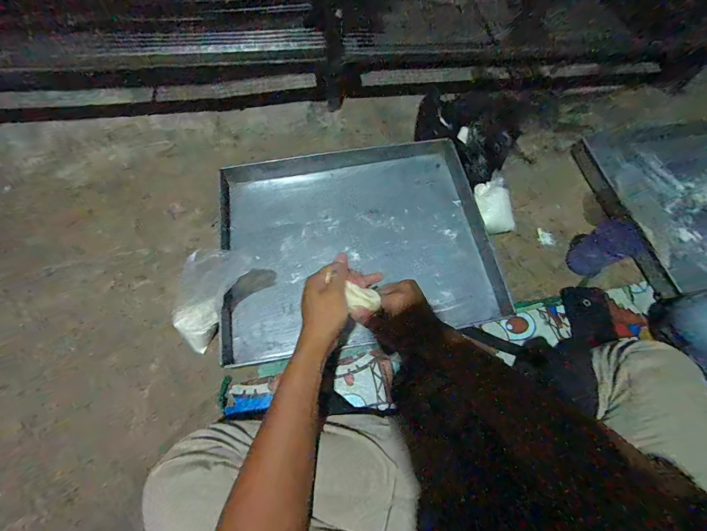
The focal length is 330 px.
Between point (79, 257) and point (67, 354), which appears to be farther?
point (79, 257)

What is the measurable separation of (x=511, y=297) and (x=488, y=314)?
55mm

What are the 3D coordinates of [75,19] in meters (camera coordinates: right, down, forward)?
(-0.626, -0.553, 0.735)

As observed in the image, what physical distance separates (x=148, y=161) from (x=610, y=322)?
105.1cm

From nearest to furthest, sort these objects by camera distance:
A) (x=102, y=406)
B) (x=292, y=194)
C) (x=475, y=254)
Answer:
(x=102, y=406)
(x=475, y=254)
(x=292, y=194)

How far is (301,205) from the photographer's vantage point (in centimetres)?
72.8

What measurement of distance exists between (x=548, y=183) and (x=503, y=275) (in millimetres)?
282

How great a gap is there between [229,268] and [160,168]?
13.36 inches

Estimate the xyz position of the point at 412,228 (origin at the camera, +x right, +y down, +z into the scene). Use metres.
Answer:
(0.128, -0.081, 0.706)

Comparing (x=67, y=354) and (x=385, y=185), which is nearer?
(x=67, y=354)

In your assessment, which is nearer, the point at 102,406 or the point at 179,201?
the point at 102,406

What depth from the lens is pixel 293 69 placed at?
0.868m

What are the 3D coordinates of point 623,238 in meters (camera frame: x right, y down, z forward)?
(0.555, -0.056, 0.672)

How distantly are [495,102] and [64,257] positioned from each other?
98.0 cm

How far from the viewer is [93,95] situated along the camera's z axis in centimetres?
82.7

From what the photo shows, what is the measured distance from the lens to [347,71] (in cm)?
83.7

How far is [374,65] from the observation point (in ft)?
2.702

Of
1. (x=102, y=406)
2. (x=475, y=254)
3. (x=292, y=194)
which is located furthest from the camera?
(x=292, y=194)

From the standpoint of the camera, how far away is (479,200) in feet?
2.269

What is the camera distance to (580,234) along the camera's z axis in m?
0.703

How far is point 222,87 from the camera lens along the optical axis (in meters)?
0.894

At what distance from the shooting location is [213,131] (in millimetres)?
829

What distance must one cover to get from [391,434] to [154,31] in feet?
3.325
